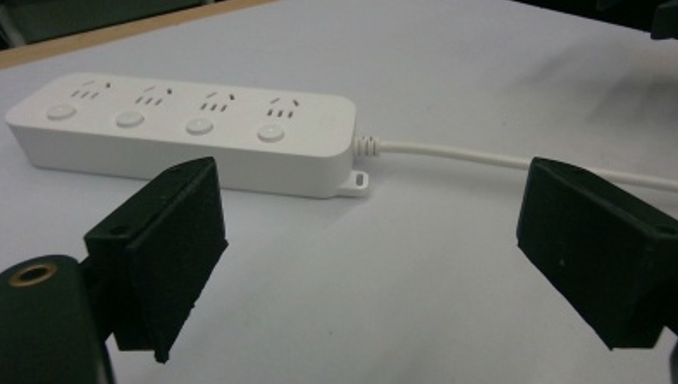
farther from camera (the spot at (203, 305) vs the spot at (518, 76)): The spot at (518, 76).
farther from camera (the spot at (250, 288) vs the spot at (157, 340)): The spot at (250, 288).
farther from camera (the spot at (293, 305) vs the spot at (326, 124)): The spot at (326, 124).
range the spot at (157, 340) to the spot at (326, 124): 16.7 centimetres.
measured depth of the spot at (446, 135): 27.4 centimetres.
